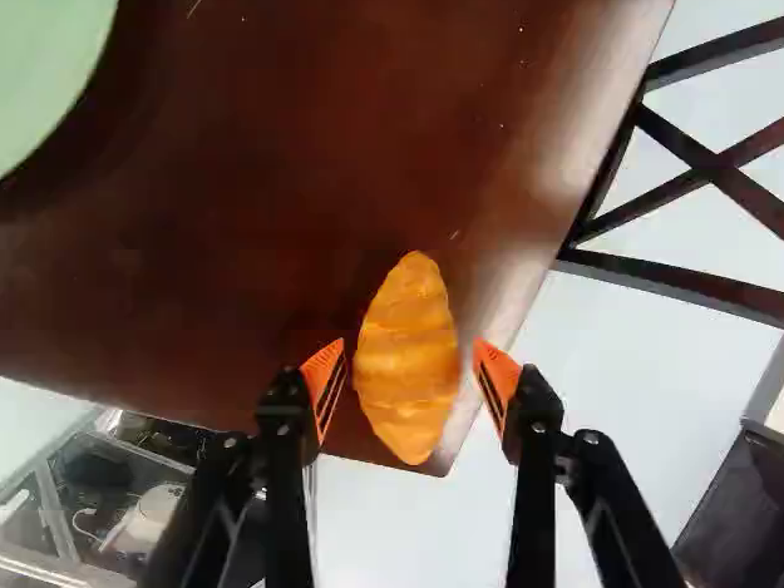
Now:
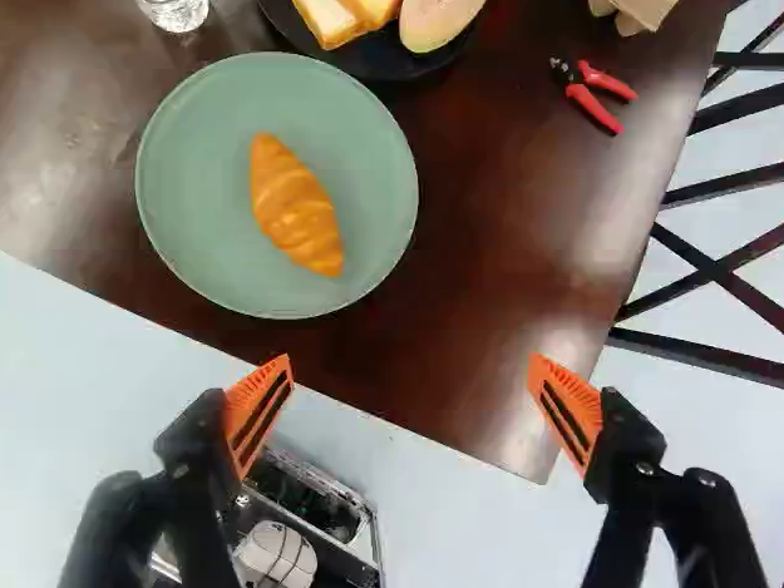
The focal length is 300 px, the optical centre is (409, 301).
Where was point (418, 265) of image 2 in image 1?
[164, 102]
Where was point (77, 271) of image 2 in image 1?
out of view
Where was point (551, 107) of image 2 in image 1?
out of view
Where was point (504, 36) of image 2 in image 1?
out of view
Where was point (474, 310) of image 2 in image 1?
[307, 206]
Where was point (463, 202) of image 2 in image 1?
out of view
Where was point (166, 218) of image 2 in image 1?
out of view
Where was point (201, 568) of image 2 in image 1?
on the gripper
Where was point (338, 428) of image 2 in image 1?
hidden
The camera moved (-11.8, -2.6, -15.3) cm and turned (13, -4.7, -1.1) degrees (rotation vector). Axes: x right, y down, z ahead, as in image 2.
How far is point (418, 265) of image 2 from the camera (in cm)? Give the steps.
Same point in image 1: (164, 102)
Lens distortion: small
Corrected for the turn = (164, 102) rotated by (-13, 4.7, 1.1) degrees = (228, 193)
Disparity in x = 228 - 418 = -190 px
Pixels from centre = 228 - 409 = -181 px
Depth = (focal length · move right - pixels from centre · move ahead) / disparity = (300 · (-11.8) - (-181) · (-15.3)) / (-190) = (-3540 - 2769.3) / (-190) = -6309.3 / (-190) = 33.2 cm
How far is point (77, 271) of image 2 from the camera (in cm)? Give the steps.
Same point in image 1: out of view, so can't triangulate
Depth by eye ≈ 26.5 cm
